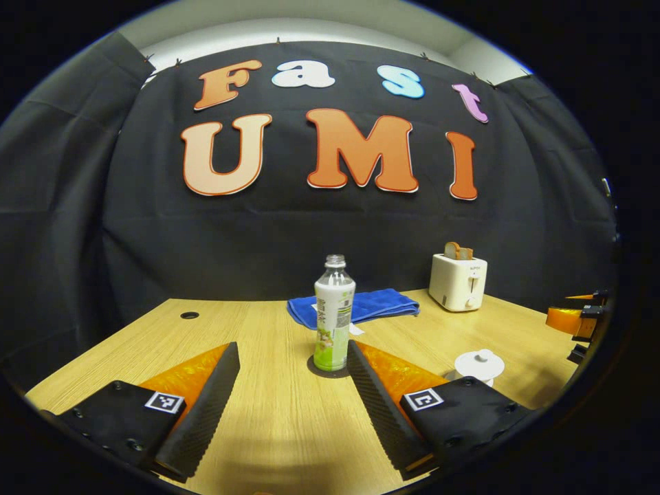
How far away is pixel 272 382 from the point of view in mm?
296

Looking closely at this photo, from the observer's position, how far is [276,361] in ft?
1.195

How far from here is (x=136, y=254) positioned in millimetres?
603

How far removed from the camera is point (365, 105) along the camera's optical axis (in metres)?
0.666

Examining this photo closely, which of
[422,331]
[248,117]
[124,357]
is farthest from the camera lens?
[248,117]

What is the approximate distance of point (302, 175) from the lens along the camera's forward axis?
26.69 inches

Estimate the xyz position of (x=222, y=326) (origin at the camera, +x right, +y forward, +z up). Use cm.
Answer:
(-27.0, 48.4, -23.4)

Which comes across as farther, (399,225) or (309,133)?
(399,225)

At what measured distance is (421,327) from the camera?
1.743 feet

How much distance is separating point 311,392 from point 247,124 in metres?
0.866

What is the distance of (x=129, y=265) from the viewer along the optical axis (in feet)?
1.966

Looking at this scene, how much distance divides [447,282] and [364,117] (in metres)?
0.696

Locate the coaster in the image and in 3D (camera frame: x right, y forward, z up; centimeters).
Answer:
[335,374], at (2.2, 33.4, -25.5)

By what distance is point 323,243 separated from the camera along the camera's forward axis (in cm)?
73.2

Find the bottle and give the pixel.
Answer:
(333, 317)

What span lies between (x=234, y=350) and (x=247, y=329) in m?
0.410

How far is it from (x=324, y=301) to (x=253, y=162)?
1.898 ft

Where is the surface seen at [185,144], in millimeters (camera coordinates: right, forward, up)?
(-507, 598, 447)

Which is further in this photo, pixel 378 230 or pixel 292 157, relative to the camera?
pixel 378 230
